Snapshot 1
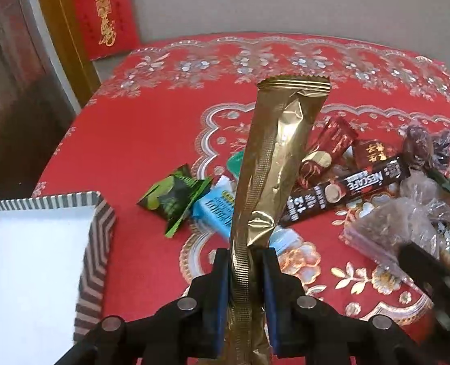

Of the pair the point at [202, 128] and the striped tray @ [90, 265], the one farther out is the point at [202, 128].
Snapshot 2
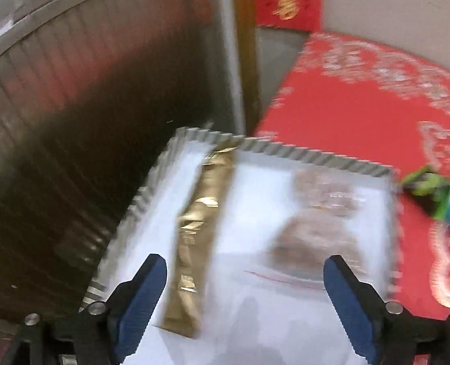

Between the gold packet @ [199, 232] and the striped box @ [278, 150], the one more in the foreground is the gold packet.
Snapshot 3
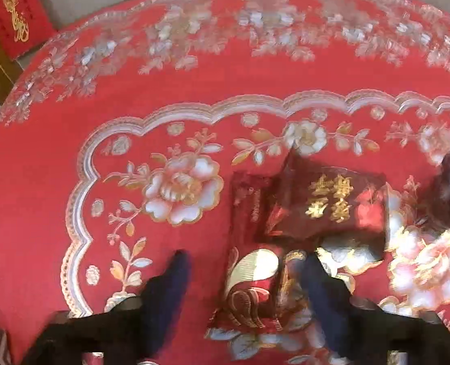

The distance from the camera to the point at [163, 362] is 10.3 centimetres.
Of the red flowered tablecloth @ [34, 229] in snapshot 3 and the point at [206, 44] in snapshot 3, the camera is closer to the red flowered tablecloth @ [34, 229] in snapshot 3.
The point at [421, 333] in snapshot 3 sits 4.7 centimetres from the camera.
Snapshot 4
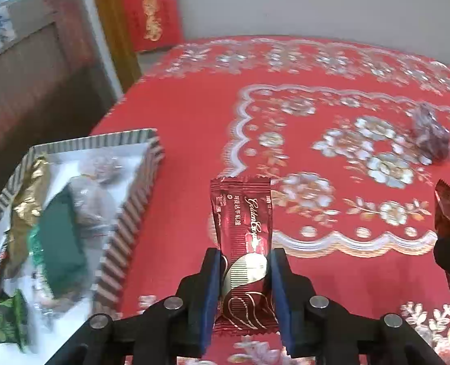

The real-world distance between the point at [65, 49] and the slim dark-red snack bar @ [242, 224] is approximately 62.7 centimetres.
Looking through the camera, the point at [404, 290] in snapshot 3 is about 10.4 centimetres away.
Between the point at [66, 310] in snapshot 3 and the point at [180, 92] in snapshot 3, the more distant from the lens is the point at [180, 92] in snapshot 3.
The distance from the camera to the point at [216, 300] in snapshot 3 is 11.7 centimetres.
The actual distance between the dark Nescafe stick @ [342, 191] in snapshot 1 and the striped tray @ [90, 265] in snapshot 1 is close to 21.6 centimetres.
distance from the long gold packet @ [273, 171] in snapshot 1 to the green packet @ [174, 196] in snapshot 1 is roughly 10.6 centimetres
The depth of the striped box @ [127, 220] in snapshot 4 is 19.8 centimetres.
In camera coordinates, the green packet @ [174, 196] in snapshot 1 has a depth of 19.9 centimetres.
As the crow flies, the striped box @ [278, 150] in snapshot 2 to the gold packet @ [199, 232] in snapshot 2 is 10.9 centimetres.
